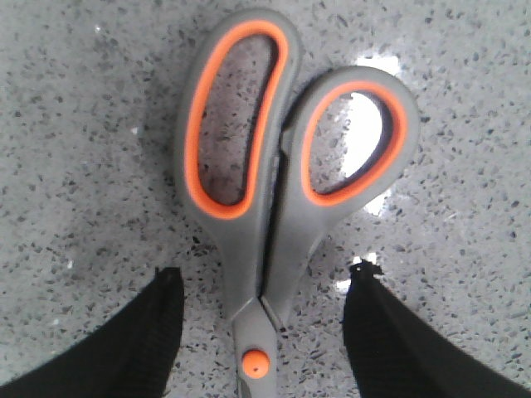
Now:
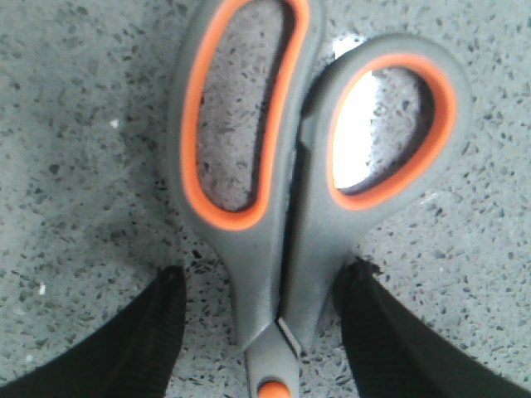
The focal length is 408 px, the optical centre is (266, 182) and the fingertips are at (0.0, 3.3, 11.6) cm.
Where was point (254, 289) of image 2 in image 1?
[241, 269]
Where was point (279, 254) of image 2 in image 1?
[262, 241]
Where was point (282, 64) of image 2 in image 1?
[268, 86]
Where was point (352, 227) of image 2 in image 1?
[323, 221]
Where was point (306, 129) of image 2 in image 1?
[285, 139]
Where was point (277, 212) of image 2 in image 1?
[260, 205]
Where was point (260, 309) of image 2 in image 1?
[245, 287]
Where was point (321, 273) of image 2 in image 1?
[296, 257]
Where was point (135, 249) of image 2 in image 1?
[146, 233]
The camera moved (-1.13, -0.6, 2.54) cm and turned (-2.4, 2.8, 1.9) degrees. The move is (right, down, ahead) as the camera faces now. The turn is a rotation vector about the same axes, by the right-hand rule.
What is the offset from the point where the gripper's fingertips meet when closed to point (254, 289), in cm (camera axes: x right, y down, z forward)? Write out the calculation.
In image 1: (241, 269)
Lens distortion: small
With the camera's turn undone = (241, 269) rotated by (2.4, -2.8, -1.9) degrees = (224, 253)
Shift in y = 253 - 289 = -36 px
Pixels from centre = 253 - 182 = 71 px
Depth = (focal length * move down - pixels from centre * move ahead) / shift = (408 * (-0.6) - 71 * 2.54) / (-36) = (-244.8 - 180.34) / (-36) = -425.14 / (-36) = 11.8 cm
Right of the camera = (x - centre x) * depth / focal length = (254 - 266) * 11.8 / 408 = -0.3 cm
Down from the camera = (y - centre y) * depth / focal length = (289 - 182) * 11.8 / 408 = 3.1 cm
Offset = (right, down, depth) - fingertips = (-0.3, 3.1, 11.8) - (0.0, 3.3, 11.6) = (-0.3, -0.2, 0.2) cm
Is that point where the fingertips would close? yes
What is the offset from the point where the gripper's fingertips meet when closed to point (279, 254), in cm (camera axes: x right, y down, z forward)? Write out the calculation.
In image 1: (262, 241)
Lens distortion: small
With the camera's turn undone = (262, 241) rotated by (2.4, -2.8, -1.9) degrees = (244, 224)
Shift in x = 244 - 279 = -35 px
Pixels from centre = 244 - 266 = -22 px
Depth = (focal length * move right - pixels from centre * move ahead) / shift = (408 * (-1.13) - (-22) * 2.54) / (-35) = (-461.04 - (-55.88)) / (-35) = -405.16 / (-35) = 11.6 cm
Right of the camera = (x - centre x) * depth / focal length = (279 - 266) * 11.6 / 408 = 0.4 cm
Down from the camera = (y - centre y) * depth / focal length = (254 - 182) * 11.6 / 408 = 2.0 cm
Offset = (right, down, depth) - fingertips = (0.4, 2.0, 11.6) - (0.0, 3.3, 11.6) = (0.4, -1.3, 0.0) cm
Is that point where the fingertips would close? maybe
